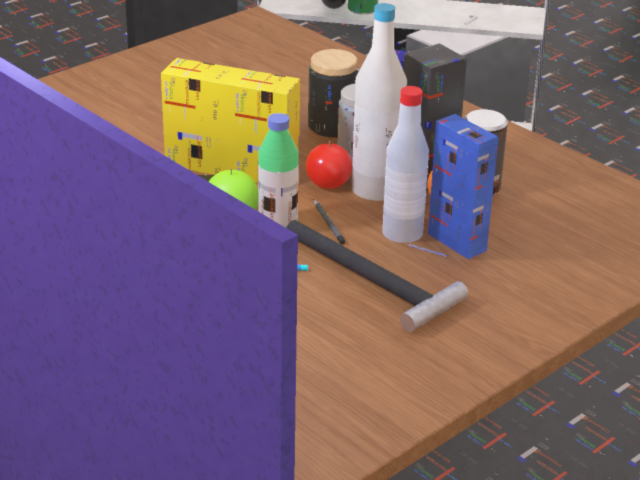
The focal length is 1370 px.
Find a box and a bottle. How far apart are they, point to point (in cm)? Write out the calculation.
Box: at (462, 185), depth ≈ 192.3 cm
Bottle: at (406, 172), depth ≈ 193.9 cm
Gap across the image ≈ 8.0 cm
Depth gap = 193.9 − 192.3 = 1.6 cm
Distance = √(gap across the image² + depth gap²) = √(8.0² + 1.6²) = 8.2 cm
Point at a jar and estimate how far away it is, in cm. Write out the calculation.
Location: (328, 88)
Edges: (320, 135), (338, 49)
Size in the image = √((338 − 320)² + (135 − 49)²) = 88 px
Real size ≈ 14.4 cm
Depth = focal length × real size ÷ size in the image = 1370 × 14.4 ÷ 88 = 224.2 cm
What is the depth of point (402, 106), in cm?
190.8
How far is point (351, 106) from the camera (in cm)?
213.1
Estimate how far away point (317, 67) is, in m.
2.214
